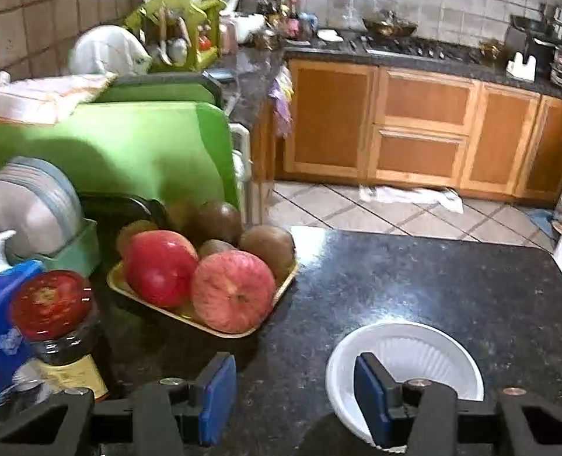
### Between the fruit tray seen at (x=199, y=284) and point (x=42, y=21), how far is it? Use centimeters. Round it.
112 cm

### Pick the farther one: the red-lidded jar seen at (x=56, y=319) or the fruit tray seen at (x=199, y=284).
the fruit tray

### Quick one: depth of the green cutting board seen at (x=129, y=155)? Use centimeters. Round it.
53 cm

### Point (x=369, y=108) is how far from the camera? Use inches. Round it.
94 in

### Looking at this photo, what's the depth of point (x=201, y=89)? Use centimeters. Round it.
56 cm

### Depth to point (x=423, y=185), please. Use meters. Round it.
2.65 m

